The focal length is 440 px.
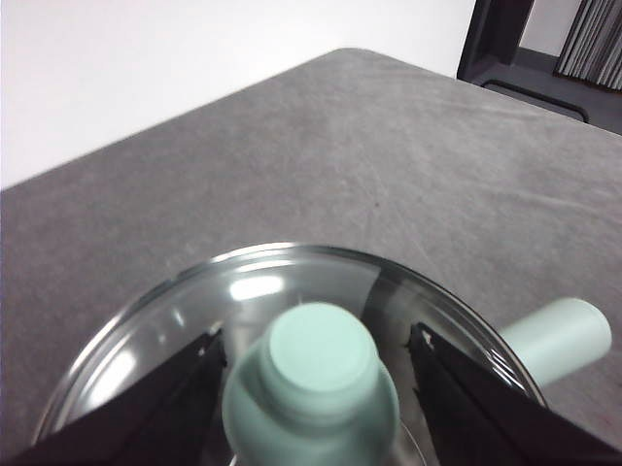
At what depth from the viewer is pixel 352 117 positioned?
596mm

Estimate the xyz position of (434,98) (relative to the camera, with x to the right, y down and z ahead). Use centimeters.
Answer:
(17.4, -20.2, 66.0)

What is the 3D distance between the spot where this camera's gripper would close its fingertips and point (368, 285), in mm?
70

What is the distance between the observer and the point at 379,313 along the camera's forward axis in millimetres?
185

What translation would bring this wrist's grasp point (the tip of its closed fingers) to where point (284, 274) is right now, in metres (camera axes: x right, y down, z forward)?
(-0.016, -0.012, 0.070)

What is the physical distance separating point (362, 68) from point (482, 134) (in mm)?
243

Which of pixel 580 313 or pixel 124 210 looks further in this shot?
pixel 124 210

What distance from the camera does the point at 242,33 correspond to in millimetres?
588

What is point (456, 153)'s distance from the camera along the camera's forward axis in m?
0.546

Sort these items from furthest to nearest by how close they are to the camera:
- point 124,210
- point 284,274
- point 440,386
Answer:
point 124,210 > point 284,274 > point 440,386

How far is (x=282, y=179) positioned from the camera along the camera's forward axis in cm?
48.0

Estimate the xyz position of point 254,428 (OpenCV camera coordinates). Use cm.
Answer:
(-1.6, 4.8, 11.0)

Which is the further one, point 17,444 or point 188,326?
point 17,444

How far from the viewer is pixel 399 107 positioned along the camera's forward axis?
2.066 feet

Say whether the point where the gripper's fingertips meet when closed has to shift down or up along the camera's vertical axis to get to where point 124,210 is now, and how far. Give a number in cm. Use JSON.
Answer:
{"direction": "up", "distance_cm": 5.2}

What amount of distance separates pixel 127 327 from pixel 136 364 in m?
0.014

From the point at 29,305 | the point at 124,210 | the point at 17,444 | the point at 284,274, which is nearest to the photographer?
the point at 284,274

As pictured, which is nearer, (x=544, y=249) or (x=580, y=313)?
(x=580, y=313)

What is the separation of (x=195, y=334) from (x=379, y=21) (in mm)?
831

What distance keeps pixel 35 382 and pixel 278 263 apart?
0.689 feet

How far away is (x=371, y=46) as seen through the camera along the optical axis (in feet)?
2.847

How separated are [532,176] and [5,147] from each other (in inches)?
21.83

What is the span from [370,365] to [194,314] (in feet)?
0.295

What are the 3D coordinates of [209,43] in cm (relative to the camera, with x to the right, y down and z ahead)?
(-13.6, -23.8, 55.2)

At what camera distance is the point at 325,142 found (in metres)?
0.543

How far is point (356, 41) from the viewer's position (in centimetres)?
81.8

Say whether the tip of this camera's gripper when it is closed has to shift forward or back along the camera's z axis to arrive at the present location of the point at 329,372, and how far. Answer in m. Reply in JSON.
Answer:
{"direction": "back", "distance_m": 0.017}
